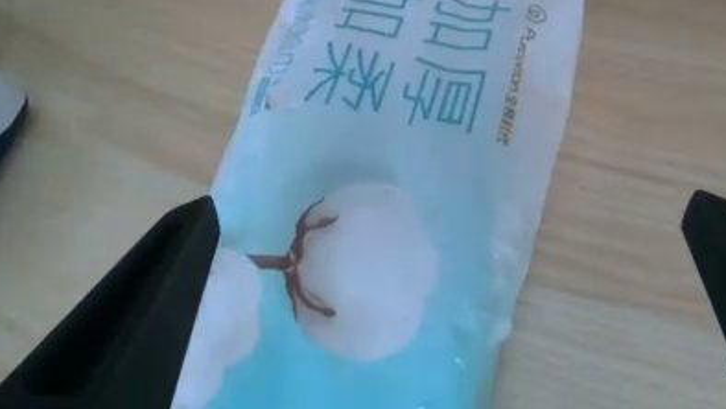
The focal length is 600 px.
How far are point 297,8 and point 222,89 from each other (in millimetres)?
85

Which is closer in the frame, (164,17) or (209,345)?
(209,345)

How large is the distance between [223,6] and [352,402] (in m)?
0.228

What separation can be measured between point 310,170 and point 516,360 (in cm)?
10.1

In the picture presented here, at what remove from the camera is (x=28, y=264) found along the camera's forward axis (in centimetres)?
25.7

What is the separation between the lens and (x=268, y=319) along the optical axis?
0.158 meters

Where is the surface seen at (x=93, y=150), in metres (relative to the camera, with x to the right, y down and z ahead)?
(-0.120, -0.024, 0.280)

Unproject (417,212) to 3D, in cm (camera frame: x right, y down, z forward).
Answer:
(1.5, 0.2, 16.7)

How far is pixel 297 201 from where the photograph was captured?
173 millimetres

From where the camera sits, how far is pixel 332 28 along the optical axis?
200 millimetres

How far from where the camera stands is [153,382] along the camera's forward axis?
9.1 cm

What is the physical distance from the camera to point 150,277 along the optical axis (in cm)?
9.8

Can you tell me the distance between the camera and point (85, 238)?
25.9cm

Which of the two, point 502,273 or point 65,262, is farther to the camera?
point 65,262

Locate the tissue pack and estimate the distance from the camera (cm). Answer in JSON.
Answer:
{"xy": [378, 332], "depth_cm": 15.4}

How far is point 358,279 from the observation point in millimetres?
161

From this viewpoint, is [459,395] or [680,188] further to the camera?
[680,188]

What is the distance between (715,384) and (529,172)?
10.3cm
